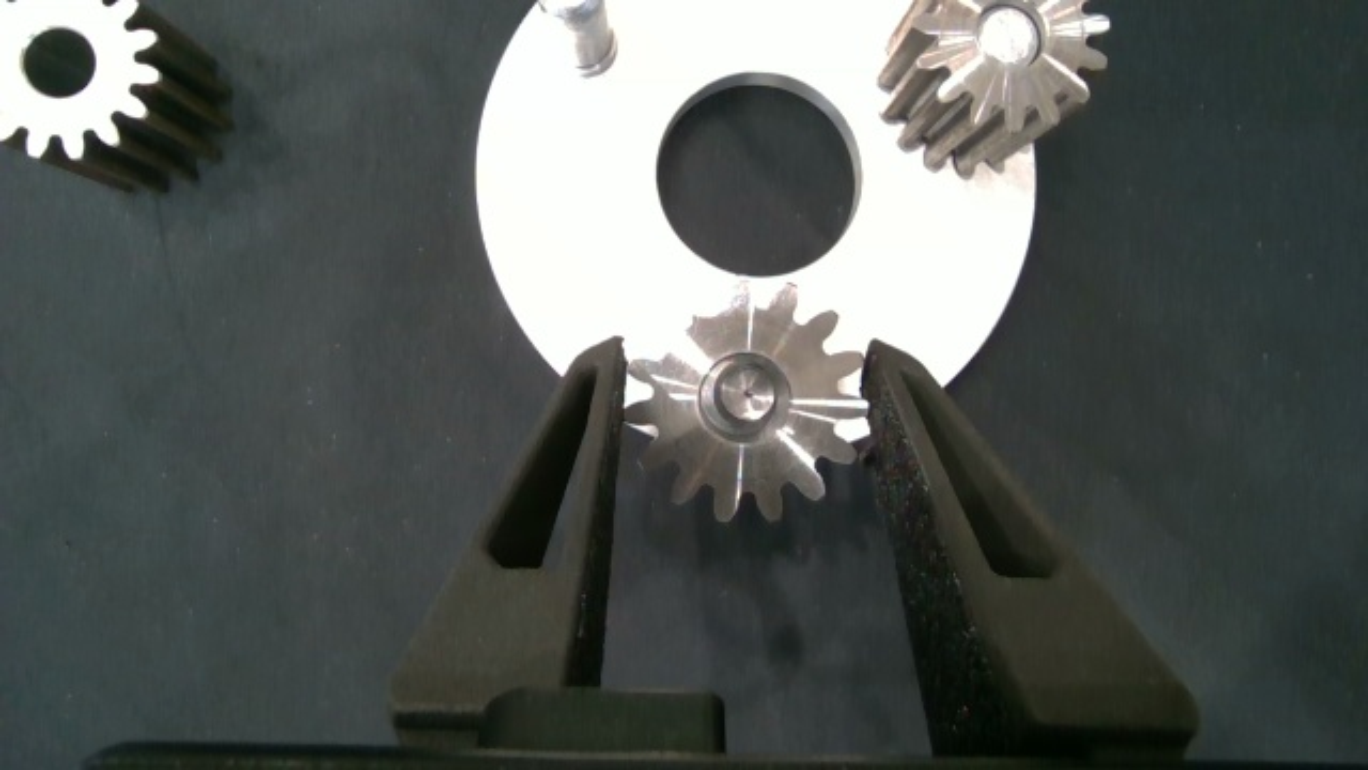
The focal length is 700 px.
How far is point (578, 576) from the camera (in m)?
0.075
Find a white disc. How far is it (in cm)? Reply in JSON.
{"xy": [601, 274], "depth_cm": 16.4}
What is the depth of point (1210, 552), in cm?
17.5
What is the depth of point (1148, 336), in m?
0.175
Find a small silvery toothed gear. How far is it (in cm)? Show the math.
Position in the image: (749, 407)
Endpoints: (693, 322), (816, 499)
Size in pixels = sqrt((816 - 693)^2 + (499 - 322)^2) = 216 px
Actual size: about 3.8 cm
Depth = focal length * actual size / size in pixels = 700 * 3.8 / 216 = 12.3 cm
